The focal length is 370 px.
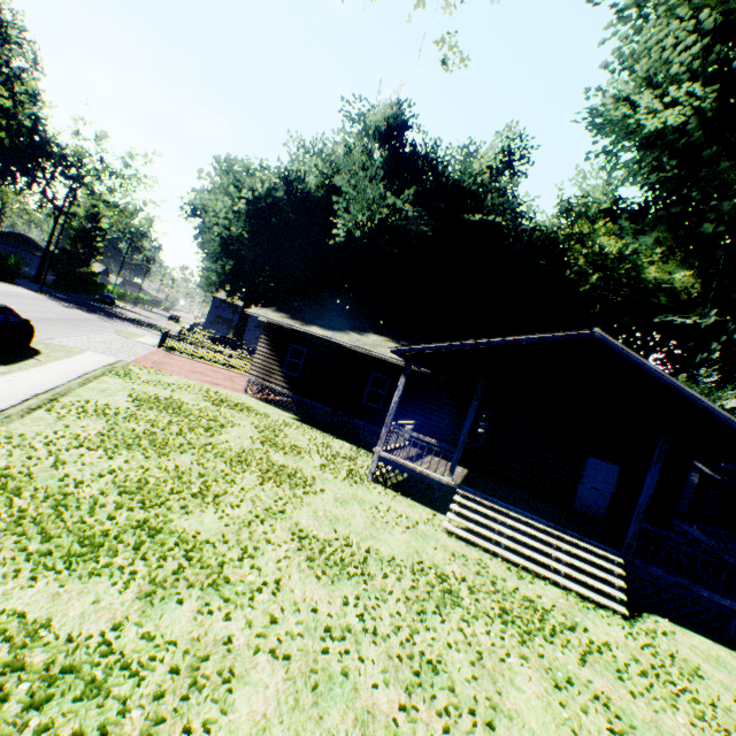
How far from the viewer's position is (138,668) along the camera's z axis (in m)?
3.54

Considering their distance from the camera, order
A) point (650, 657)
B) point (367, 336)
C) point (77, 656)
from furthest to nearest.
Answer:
1. point (367, 336)
2. point (650, 657)
3. point (77, 656)

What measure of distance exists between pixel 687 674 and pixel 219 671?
877cm

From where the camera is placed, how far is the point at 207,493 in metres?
7.52

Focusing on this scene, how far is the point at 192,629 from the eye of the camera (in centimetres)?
421

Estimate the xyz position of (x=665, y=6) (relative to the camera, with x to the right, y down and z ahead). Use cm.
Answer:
(1376, -1674, 1703)

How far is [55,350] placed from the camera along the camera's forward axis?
15.2m

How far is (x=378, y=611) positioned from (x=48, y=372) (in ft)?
41.6

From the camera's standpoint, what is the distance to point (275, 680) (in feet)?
13.1

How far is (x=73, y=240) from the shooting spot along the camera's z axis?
64.6m

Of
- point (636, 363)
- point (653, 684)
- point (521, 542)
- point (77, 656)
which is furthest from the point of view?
point (521, 542)

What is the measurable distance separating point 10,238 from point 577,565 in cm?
9747

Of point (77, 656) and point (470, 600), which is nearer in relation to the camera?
point (77, 656)

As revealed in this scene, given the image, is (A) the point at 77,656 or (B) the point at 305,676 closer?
(A) the point at 77,656

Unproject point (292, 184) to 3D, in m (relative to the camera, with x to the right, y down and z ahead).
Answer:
(-4.95, -12.06, 24.19)

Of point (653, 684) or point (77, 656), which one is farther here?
point (653, 684)

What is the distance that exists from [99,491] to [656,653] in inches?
439

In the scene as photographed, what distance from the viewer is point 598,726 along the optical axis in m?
4.88

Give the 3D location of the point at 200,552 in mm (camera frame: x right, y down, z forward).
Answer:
(-2579, 2845, 5672)

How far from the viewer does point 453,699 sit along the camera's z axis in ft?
15.0

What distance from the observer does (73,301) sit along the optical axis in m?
41.5

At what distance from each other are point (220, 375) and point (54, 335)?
8751 millimetres

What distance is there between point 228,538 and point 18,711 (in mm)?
3386
